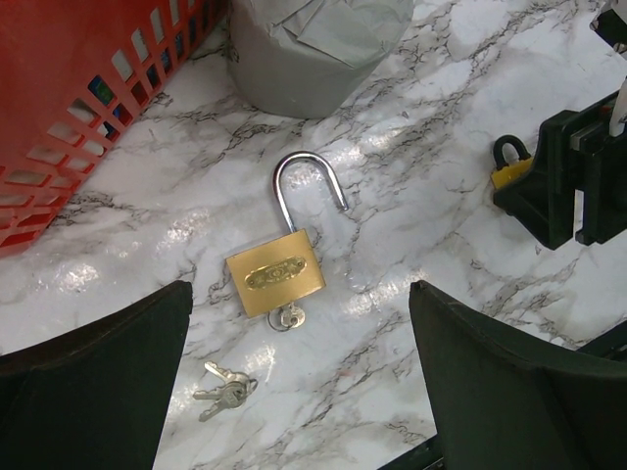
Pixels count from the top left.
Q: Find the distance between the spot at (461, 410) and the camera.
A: about 9.6 centimetres
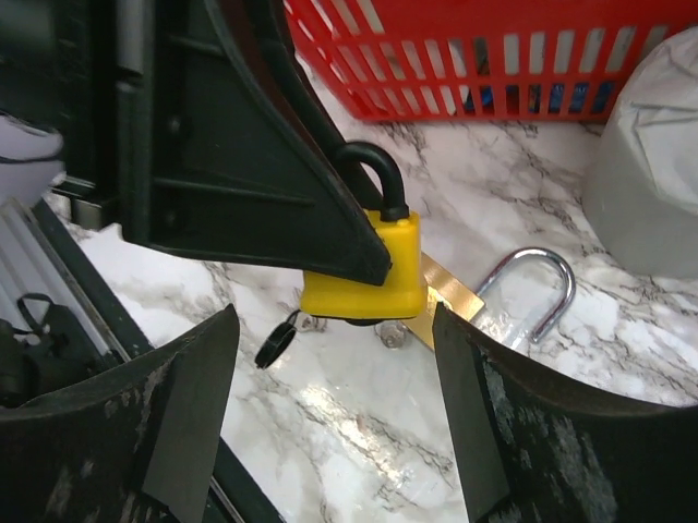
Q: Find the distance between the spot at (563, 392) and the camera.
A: about 7.5 centimetres
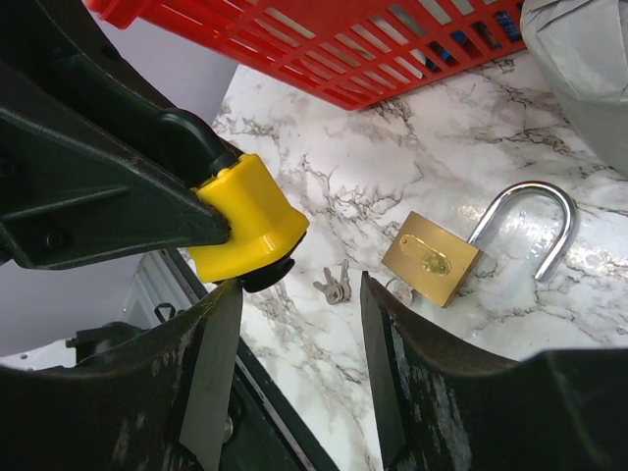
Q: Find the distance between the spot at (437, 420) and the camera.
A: about 5.7 centimetres
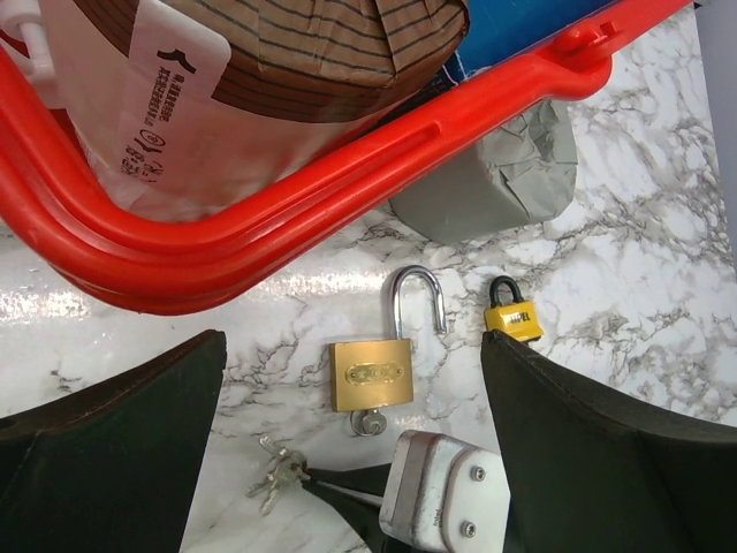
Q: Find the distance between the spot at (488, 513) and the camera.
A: about 17.1 centimetres
